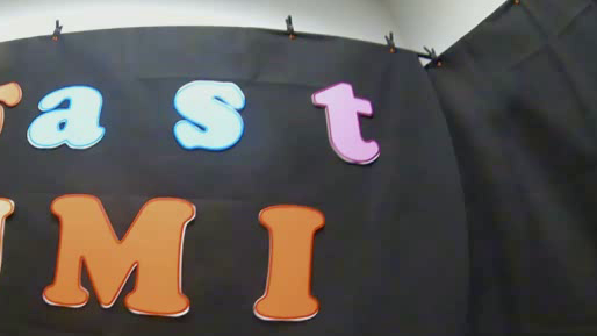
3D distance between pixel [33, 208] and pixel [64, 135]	0.26 metres.
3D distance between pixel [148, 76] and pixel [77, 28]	0.48 metres.
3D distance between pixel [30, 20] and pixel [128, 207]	1.31 metres.
